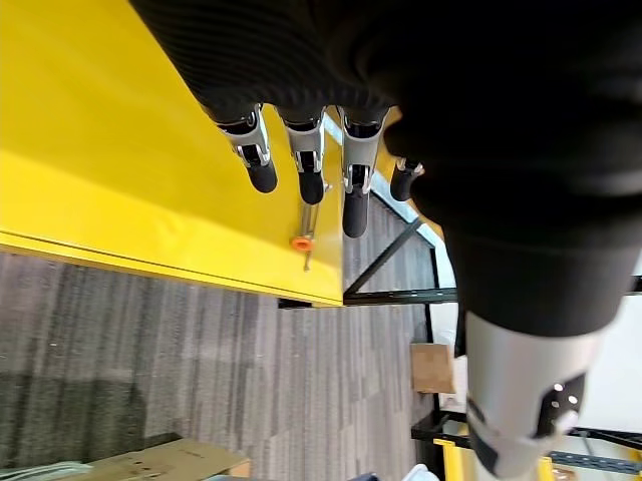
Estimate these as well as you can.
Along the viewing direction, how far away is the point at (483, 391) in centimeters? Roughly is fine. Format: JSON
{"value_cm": 7}
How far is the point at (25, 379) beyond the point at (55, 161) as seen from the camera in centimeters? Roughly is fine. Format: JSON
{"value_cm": 9}
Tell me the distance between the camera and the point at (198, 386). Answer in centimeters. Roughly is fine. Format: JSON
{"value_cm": 62}
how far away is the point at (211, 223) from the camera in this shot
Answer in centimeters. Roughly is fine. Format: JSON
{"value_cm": 47}
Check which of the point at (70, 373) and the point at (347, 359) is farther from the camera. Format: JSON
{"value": "point at (347, 359)"}
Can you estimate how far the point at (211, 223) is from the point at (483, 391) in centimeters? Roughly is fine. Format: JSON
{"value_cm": 45}
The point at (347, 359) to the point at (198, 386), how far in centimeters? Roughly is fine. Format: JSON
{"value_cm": 57}
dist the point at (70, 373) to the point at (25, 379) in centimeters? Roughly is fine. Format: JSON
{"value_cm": 5}
